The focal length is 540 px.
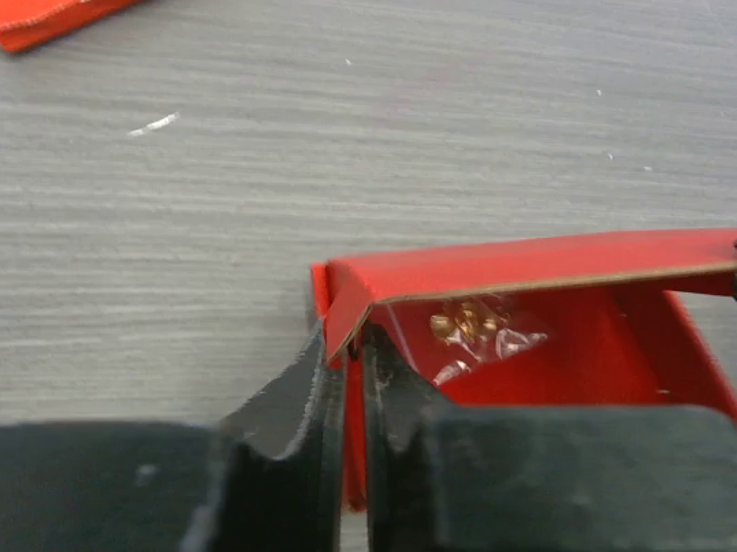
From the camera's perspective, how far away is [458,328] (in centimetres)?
19.9

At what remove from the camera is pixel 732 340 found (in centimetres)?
23.3

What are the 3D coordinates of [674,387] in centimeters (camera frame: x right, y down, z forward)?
(10.9, 4.0, 19.1)

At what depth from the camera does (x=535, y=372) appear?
0.662 feet

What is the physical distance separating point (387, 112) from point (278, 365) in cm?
15.1

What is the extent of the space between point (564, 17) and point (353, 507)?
1.148ft

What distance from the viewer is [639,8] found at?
393 millimetres

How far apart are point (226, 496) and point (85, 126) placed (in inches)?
9.67

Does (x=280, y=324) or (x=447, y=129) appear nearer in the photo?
(x=280, y=324)

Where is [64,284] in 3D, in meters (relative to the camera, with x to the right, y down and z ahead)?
(-0.110, 0.003, 0.193)

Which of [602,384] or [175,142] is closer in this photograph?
[602,384]

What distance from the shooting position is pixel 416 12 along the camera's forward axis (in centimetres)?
33.6

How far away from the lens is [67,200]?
0.213 m

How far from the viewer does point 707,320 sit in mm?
238

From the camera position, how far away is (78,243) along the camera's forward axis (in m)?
0.203

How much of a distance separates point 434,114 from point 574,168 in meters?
0.079

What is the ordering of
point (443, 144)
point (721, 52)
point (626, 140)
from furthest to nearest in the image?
point (721, 52)
point (626, 140)
point (443, 144)

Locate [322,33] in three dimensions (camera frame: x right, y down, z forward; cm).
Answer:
(-2.7, -13.9, 30.6)

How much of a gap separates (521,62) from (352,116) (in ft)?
0.415

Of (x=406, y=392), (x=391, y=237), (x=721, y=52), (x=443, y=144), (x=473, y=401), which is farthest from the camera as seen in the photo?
(x=721, y=52)

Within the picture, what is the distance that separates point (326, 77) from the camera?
285 mm

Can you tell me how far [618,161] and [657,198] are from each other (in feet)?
0.093

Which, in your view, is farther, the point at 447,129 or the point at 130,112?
the point at 447,129
